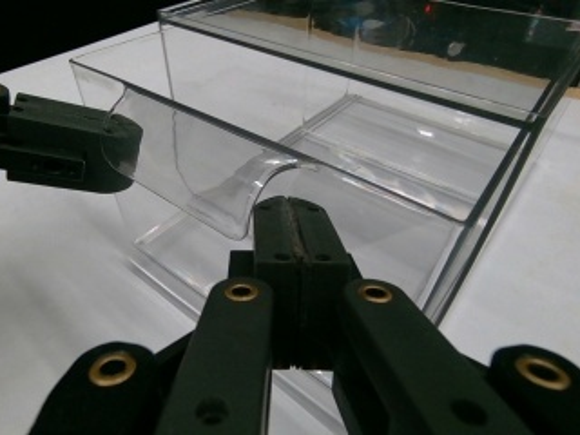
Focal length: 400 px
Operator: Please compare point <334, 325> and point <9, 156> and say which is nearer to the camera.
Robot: point <334, 325>
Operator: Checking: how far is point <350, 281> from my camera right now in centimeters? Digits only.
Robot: 7.8
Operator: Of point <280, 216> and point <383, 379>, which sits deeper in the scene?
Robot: point <280, 216>
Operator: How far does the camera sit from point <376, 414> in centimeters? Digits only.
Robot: 6.6
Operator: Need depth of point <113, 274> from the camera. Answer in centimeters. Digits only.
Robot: 20.4
